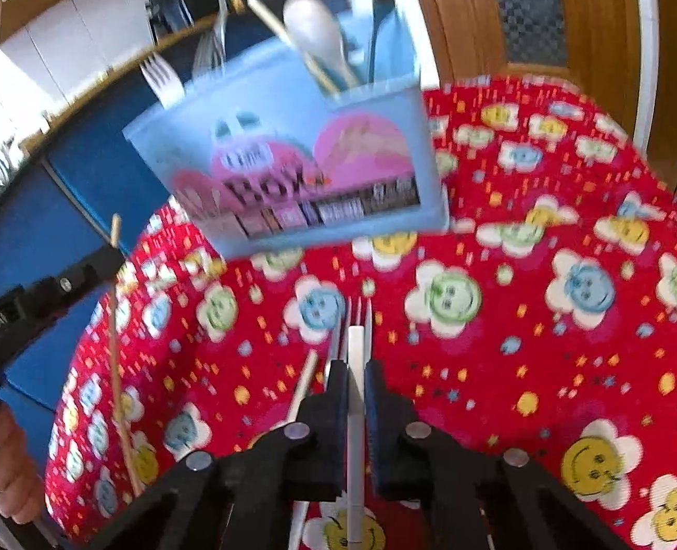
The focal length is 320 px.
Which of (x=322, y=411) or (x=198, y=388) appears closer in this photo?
(x=322, y=411)

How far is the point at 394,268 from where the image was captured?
6.89 inches

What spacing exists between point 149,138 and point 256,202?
0.09 metres

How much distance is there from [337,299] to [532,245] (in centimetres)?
11.3

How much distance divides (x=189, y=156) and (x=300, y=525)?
209 mm

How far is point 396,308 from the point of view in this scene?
0.540ft

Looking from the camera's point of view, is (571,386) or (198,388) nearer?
(571,386)

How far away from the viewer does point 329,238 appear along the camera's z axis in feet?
0.68

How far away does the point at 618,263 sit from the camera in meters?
0.12

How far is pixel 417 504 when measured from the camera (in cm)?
10.1

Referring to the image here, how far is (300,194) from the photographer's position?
183 mm

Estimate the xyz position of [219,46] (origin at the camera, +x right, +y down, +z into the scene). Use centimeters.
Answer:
(-7.9, -15.0, 15.8)

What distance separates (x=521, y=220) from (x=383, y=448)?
168 mm

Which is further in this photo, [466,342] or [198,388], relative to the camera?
[198,388]

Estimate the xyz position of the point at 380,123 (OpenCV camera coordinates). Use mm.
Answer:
(20, -75, 143)

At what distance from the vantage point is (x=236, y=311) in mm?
200

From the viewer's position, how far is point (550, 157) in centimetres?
20.4

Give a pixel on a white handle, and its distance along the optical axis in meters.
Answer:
(355, 443), 0.105 meters
